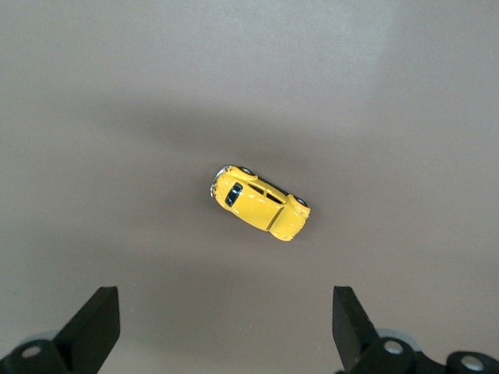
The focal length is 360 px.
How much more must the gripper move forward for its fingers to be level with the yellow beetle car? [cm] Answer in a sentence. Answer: In the pointing direction, the distance still to close between the jaws and the yellow beetle car is 20.4 cm.
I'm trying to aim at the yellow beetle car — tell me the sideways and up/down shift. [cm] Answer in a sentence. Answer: The end effector points straight at the yellow beetle car after shifting 1.7 cm to the right and 0.1 cm up.
